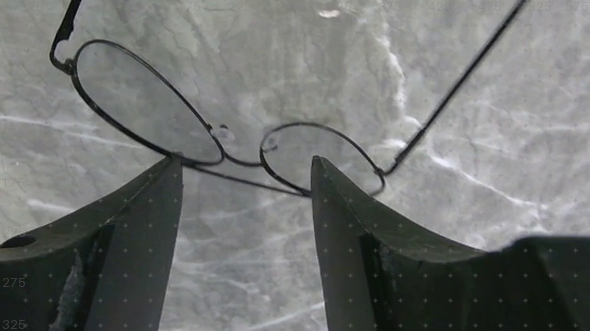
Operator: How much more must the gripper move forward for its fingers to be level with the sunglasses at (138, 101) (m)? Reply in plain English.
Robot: Along the tool axis, the sunglasses at (138, 101) sits beyond the tool tip by 0.036 meters.
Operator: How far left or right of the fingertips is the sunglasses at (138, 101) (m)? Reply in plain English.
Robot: Lining my fingers up with the sunglasses at (138, 101) takes a sideways move of 0.045 meters to the left.
